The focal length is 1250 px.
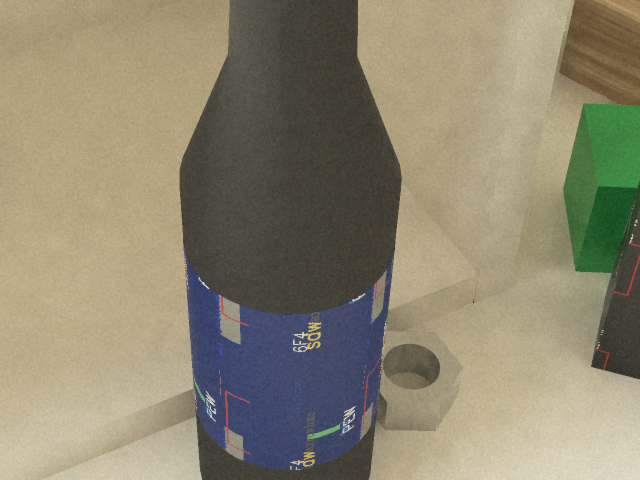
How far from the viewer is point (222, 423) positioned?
0.38 metres

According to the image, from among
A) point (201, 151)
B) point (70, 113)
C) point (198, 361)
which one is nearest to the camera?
point (201, 151)

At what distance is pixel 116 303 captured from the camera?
0.46 meters

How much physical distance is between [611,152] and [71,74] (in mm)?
236

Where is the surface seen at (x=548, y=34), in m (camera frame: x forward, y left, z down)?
(0.399, -0.073, -0.066)

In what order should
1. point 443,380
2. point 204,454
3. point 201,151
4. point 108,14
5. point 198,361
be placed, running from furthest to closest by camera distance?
1. point 108,14
2. point 443,380
3. point 204,454
4. point 198,361
5. point 201,151

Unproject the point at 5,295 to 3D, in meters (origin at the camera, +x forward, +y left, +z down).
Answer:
(0.462, 0.117, 0.021)

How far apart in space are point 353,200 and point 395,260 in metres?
0.17

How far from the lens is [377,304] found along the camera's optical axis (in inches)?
13.77

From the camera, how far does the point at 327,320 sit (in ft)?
1.10

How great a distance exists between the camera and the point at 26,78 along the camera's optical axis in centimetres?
54.8

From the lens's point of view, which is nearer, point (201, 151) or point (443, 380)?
point (201, 151)

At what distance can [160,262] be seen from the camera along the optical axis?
47.5cm

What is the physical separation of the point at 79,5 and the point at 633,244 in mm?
280

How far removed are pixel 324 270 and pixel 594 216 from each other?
189mm

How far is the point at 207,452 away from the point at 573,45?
0.906 feet

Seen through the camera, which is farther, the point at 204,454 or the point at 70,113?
the point at 70,113

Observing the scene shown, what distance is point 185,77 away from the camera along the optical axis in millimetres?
552

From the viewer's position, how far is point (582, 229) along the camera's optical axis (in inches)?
19.34

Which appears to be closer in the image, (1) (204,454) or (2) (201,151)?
(2) (201,151)

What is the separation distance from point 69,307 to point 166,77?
13.6 cm

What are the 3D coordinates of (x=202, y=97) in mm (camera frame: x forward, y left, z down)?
(543, 51, -62)

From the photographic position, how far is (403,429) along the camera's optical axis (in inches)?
17.53
